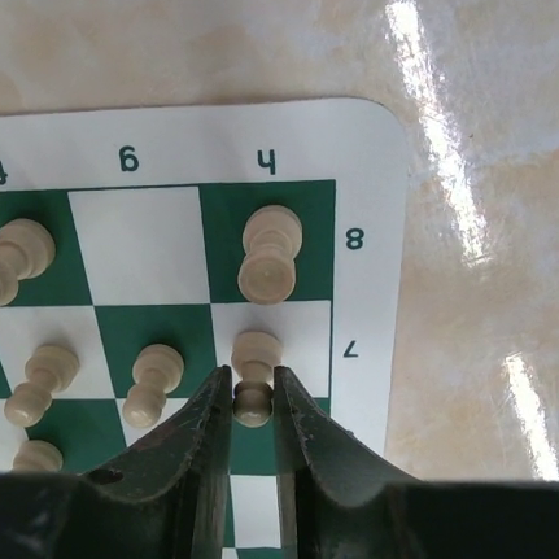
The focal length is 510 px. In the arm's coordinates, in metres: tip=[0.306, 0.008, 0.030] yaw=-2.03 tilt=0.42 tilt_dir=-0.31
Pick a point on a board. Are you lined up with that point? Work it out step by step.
Board: pixel (143, 193)
Where the gripper would land: (253, 377)
Error right in the image ≈ -0.032 m
Error up in the image ≈ 0.050 m
Image right, in the arm's axes = (cos(yaw), sin(yaw)) = (cos(-2.03), sin(-2.03)) = (-0.443, -0.896)
Image up, in the arm's axes = (-sin(yaw), cos(yaw)) = (0.896, -0.443)
Move = error right * image right + error up * image up = -0.032 * (-0.443, -0.896) + 0.050 * (0.896, -0.443) = (0.059, 0.007) m
Target = tip + move = (0.306, 0.008) + (0.059, 0.007) = (0.365, 0.015) m
Length of the move = sqrt(0.059^2 + 0.007^2) = 0.059 m
Lined up (within 0.02 m)? 0.059 >= 0.02, so no
